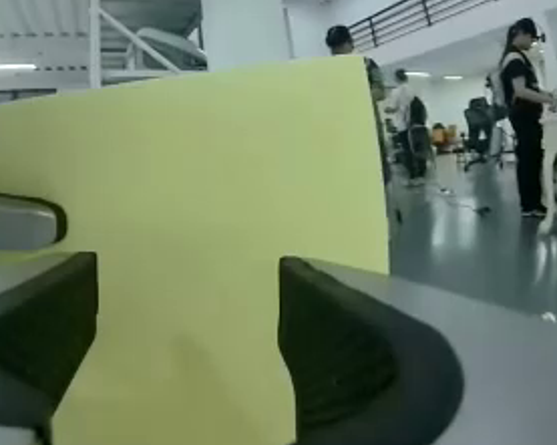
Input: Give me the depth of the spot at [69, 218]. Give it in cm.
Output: 14.5cm
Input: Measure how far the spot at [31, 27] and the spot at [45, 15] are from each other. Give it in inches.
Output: 17.9in
